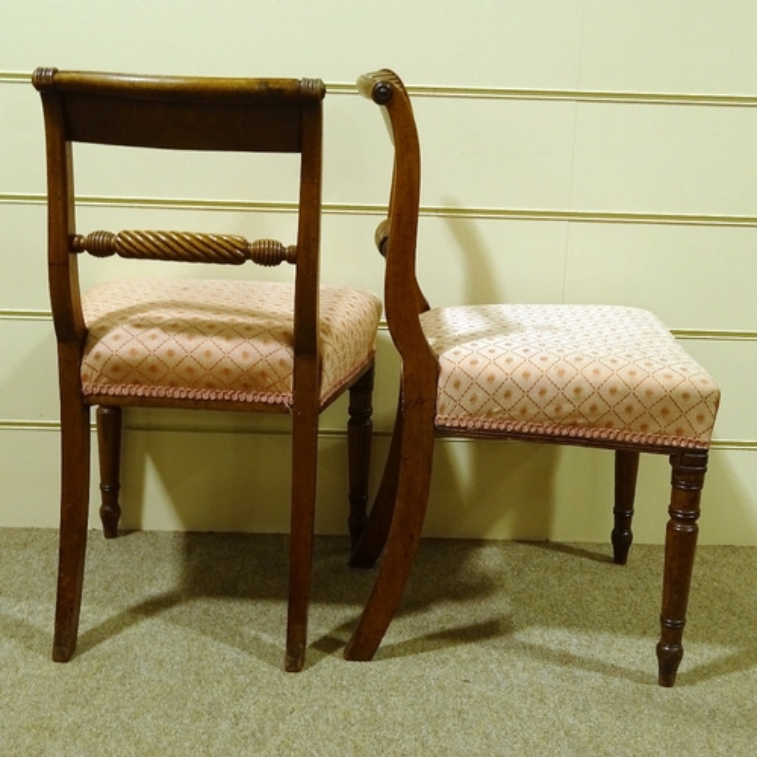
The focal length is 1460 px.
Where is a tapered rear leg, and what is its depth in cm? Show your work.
Location: (300, 533)
Edge pixels: (294, 669), (309, 403)
Span in pixels = sqrt((309 - 294)^2 + (669 - 403)^2) = 266 px
Physical span: about 39.9 cm
Distance from the camera = focal length * physical span / span in pixels = 1460 * 39.9 / 266 = 219.0 cm
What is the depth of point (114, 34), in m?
2.434
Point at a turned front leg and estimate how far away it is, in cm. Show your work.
Location: (679, 556)
Edge pixels: (666, 683), (691, 453)
Span in pixels = sqrt((691 - 666)^2 + (683 - 453)^2) = 231 px
Physical span: about 34.0 cm
Distance from the camera = focal length * physical span / span in pixels = 1460 * 34.0 / 231 = 214.9 cm
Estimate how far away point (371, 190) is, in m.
2.509
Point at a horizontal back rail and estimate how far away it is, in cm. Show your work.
Location: (180, 111)
Edge pixels: (38, 90), (317, 105)
Span in pixels = sqrt((317 - 38)^2 + (105 - 90)^2) = 279 px
Physical span: about 37.8 cm
Distance from the camera = focal length * physical span / span in pixels = 1460 * 37.8 / 279 = 197.8 cm
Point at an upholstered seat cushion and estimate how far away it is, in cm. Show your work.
Location: (218, 338)
Edge pixels: (88, 341), (373, 338)
Span in pixels = sqrt((373 - 88)^2 + (341 - 338)^2) = 285 px
Physical span: about 41.5 cm
Distance from the camera = focal length * physical span / span in pixels = 1460 * 41.5 / 285 = 212.6 cm
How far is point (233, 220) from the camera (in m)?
2.524
